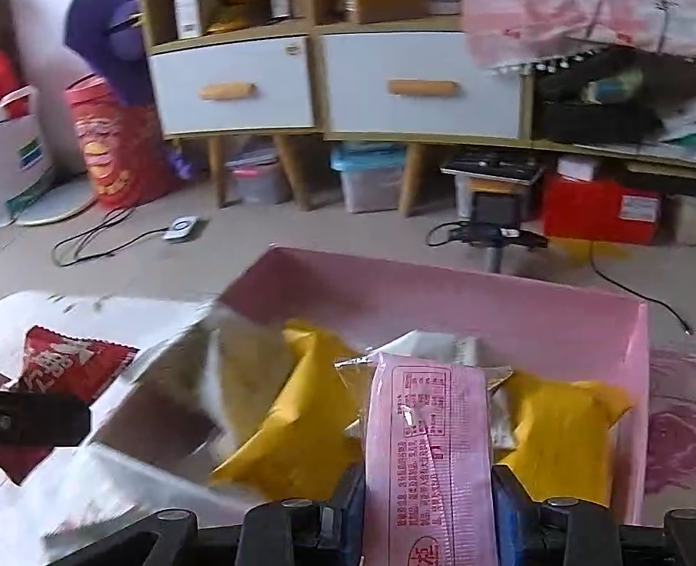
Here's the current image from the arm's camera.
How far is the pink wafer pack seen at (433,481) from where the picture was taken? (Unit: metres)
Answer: Approximately 0.121 m
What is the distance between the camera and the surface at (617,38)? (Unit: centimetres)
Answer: Approximately 82.7 cm
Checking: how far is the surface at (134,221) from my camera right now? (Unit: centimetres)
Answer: Approximately 134.4 cm
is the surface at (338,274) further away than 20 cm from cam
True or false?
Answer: True
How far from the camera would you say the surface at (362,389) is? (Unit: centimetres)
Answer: Approximately 27.2 cm
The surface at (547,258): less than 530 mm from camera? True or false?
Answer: False
